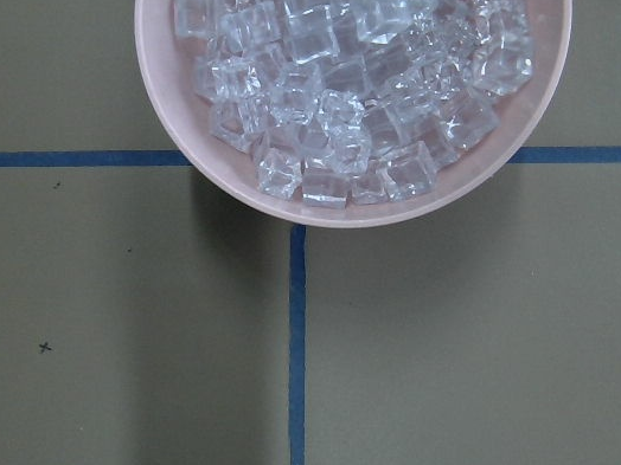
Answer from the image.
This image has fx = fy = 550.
Is the spot at pixel (x=45, y=102) in front of the spot at pixel (x=481, y=94), as seen from the camera? -> No.
Depth to the spot at pixel (x=571, y=360), please. Answer in cm. -> Roughly 34.5 cm.
Along the viewing direction, how far away is the spot at pixel (x=77, y=88) in cm? -> Roughly 36.1 cm.
how far the spot at pixel (x=353, y=34) from the spot at pixel (x=375, y=139)
Answer in cm. -> Roughly 5.5 cm.
Does the spot at pixel (x=15, y=223) sit beyond the 70 cm mark from the camera? -> No.
depth of the spot at pixel (x=375, y=139)
Answer in cm. -> Roughly 29.3 cm.
For this image, is the spot at pixel (x=353, y=34) less than 50 cm away from the camera? -> Yes.
